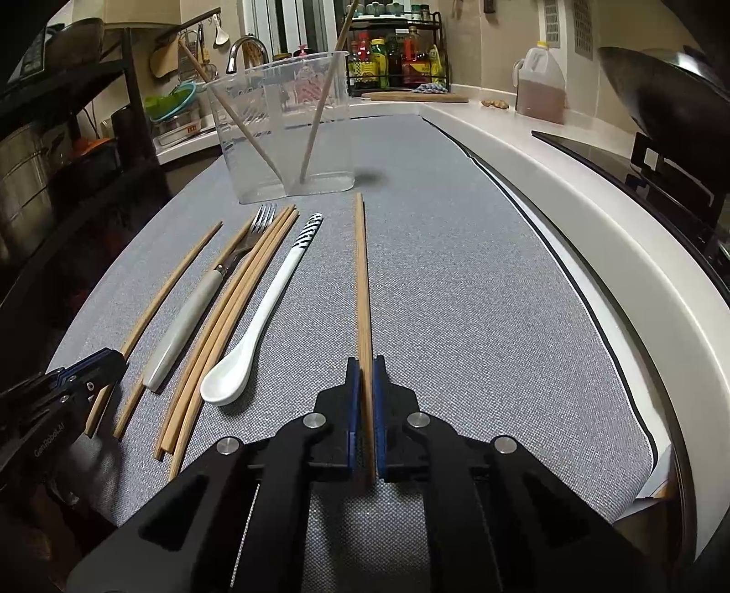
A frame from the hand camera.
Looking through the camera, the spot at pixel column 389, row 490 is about nine centimetres away.
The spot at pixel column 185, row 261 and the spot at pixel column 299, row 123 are eighteen centimetres apart.
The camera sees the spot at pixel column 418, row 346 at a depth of fourteen centimetres.
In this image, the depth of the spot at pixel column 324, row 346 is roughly fourteen centimetres.
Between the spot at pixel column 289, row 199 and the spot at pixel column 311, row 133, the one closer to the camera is the spot at pixel column 311, row 133.
